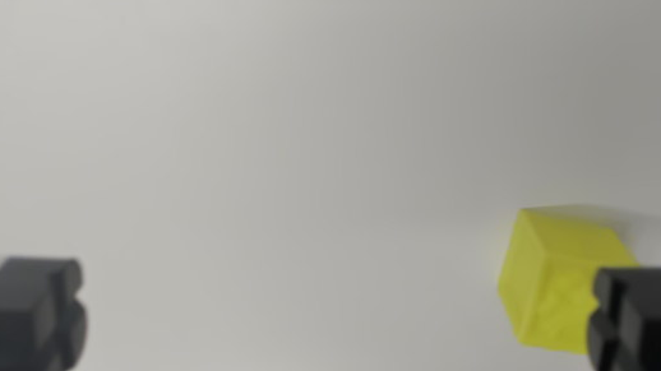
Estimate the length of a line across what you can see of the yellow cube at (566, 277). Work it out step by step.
Real size ≈ 8.3 cm
Edge pixels: (553, 349), (580, 205)
Size in pixels = √((580 − 553)² + (349 − 205)²) = 147 px
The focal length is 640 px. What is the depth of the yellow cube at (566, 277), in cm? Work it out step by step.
Distance = focal length × real size ÷ size in pixels = 640 × 8.3 ÷ 147 = 36.1 cm
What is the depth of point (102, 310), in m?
0.405
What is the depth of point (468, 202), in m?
0.377
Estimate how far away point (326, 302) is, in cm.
40.0
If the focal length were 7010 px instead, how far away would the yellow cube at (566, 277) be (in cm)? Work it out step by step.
Distance = focal length × real size ÷ size in pixels = 7010 × 8.3 ÷ 147 = 395.8 cm
